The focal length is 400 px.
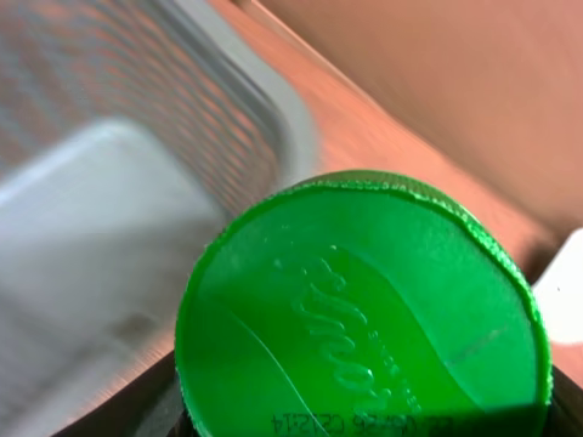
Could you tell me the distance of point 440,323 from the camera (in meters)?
0.06

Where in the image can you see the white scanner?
(581, 285)

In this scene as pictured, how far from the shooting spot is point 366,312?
0.06m

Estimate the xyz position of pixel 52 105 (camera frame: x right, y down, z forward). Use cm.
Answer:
(-24.0, -11.5, 42.1)

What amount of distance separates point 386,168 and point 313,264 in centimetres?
53.3

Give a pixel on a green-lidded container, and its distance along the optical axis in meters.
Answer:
(360, 317), 0.063 meters

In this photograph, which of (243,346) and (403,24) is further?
(403,24)

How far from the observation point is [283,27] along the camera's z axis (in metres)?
0.62

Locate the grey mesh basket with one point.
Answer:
(88,159)

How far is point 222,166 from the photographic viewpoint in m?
0.40

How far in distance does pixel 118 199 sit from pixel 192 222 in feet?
0.29

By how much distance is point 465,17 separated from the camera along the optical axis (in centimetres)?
42.8

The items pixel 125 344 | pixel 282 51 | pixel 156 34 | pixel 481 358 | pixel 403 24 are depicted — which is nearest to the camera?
pixel 481 358

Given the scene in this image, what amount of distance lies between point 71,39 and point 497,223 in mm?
575

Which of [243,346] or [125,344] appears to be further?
[125,344]

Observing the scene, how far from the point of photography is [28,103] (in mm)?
401

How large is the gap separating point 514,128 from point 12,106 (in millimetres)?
559

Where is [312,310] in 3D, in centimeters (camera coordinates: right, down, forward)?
(0.4, 1.5, 6.4)

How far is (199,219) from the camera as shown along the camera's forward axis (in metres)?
0.48

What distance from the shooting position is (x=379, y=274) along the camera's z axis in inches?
2.48
